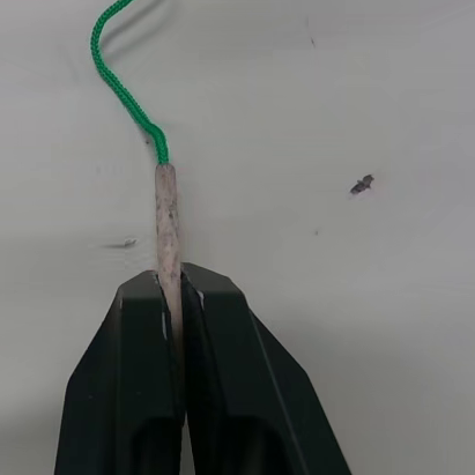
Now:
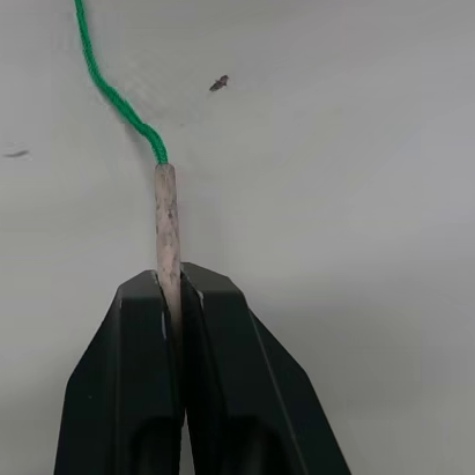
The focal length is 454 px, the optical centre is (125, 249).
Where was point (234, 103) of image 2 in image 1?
[364, 202]
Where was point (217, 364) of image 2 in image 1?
on the gripper
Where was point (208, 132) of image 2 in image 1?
[334, 235]
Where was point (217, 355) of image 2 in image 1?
on the gripper
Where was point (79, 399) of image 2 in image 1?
on the gripper
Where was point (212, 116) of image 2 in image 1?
[338, 215]
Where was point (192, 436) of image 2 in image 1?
on the gripper
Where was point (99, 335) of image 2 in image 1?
on the gripper
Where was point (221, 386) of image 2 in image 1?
on the gripper
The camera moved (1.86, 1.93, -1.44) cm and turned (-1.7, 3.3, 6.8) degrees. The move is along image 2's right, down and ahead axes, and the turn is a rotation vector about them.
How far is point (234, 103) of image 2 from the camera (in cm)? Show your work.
Match in image 1: (364, 202)
Lens distortion: small
Corrected for the turn = (364, 202) rotated by (1.7, -3.3, -6.8) degrees = (325, 164)
Parallax in x = 325 − 234 = 91 px
Pixels from centre = 325 − 125 = 200 px
Depth = (focal length × move right − pixels from centre × move ahead) ÷ parallax = (454 × 1.86 − 200 × (-1.44)) ÷ 91 = (844.44 − (-288)) ÷ 91 = 1132.44 ÷ 91 = 12.4 cm
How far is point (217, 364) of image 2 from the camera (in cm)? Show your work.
Match in image 1: it moves with the camera, so can't triangulate
Depth by eye ≈ 6.4 cm
